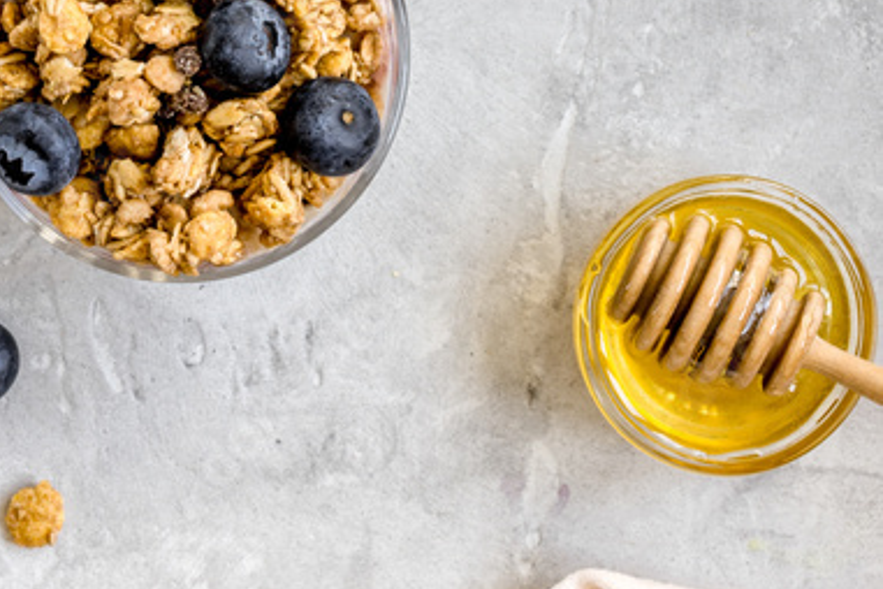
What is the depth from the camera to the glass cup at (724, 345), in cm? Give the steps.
Edges: (574, 326), (875, 326)
Physical size parallel to the image plane ≈ 6.3 cm
Size in the image = 875 - 574 = 301 px
Focal length ≈ 3860 px
Depth = focal length · physical size / size in the image = 3860 · 6.3 / 301 = 80.8 cm
